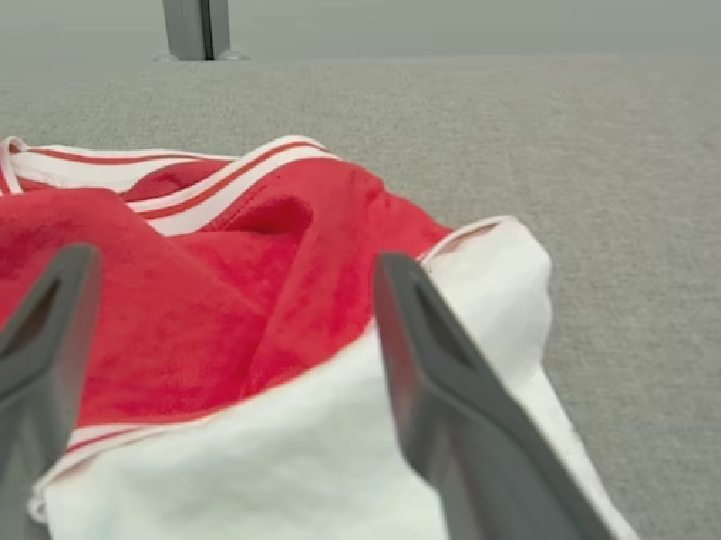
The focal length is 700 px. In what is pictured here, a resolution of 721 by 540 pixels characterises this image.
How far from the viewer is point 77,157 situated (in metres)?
0.271

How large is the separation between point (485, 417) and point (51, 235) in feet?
0.443

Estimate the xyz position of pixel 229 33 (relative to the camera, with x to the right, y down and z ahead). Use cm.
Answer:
(-13.1, -24.0, 67.8)

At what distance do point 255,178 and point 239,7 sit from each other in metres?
0.492

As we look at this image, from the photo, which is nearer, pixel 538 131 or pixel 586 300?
pixel 586 300

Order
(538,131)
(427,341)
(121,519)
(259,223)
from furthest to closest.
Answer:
(538,131), (259,223), (121,519), (427,341)

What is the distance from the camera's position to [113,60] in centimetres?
67.7

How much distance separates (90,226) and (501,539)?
0.461 ft

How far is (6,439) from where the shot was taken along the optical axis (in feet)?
0.228

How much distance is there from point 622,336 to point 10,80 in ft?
1.124

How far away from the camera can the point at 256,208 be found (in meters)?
0.225

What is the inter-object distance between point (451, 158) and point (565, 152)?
50 millimetres

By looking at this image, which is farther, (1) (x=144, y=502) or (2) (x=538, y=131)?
(2) (x=538, y=131)

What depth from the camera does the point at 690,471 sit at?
0.197 m

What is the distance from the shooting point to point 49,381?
0.078 metres

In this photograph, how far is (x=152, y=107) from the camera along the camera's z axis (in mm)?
341

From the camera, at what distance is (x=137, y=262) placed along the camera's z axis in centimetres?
18.3

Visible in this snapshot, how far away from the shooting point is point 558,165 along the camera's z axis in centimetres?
30.5

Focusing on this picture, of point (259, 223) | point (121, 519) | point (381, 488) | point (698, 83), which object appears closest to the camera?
point (121, 519)

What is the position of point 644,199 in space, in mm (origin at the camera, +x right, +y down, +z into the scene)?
(109, -28, 290)

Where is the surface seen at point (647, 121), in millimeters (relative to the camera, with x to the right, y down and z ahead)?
(132, -70, 345)

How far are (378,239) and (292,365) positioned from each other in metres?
0.056

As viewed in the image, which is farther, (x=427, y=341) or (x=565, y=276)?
(x=565, y=276)
